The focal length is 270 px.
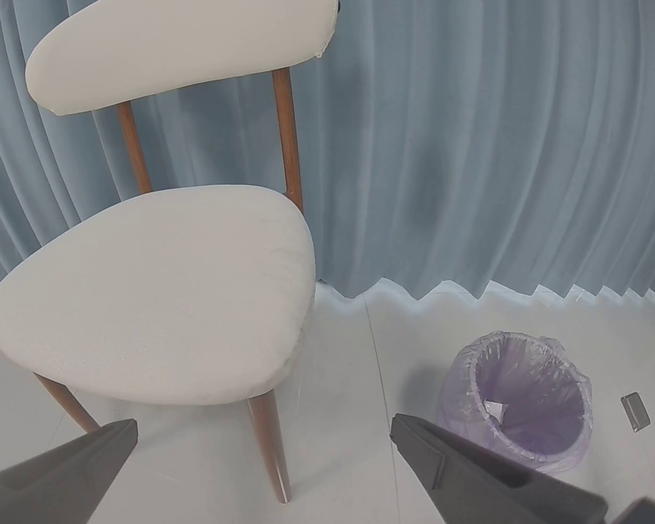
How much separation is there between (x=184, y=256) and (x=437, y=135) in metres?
0.604

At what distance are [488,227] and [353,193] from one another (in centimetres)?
41.6

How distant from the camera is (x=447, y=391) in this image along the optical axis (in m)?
0.425

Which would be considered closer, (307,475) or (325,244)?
(307,475)

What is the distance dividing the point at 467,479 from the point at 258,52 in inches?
17.49

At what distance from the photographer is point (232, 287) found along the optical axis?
8.21 inches

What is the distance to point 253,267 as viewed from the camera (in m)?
0.229

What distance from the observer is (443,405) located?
425mm

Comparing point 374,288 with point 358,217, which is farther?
point 374,288

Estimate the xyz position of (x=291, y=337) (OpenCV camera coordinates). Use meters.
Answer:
(-0.024, 0.052, 0.184)

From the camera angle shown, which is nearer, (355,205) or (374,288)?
(355,205)

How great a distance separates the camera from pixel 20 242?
537 mm

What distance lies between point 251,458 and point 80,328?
0.454 m

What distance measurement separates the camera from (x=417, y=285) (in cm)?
80.9

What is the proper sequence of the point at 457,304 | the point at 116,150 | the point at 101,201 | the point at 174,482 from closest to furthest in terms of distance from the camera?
the point at 174,482 < the point at 116,150 < the point at 101,201 < the point at 457,304

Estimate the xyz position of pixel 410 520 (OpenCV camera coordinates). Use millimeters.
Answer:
(184, 461, 383)

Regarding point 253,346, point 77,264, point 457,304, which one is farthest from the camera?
point 457,304

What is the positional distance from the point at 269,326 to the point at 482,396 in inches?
19.13

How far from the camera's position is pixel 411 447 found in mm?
82

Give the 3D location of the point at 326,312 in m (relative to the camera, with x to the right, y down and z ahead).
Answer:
(-0.002, 0.147, 0.804)

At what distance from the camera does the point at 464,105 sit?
526mm

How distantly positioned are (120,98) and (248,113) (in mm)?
284

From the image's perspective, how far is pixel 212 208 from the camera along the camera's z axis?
337 millimetres
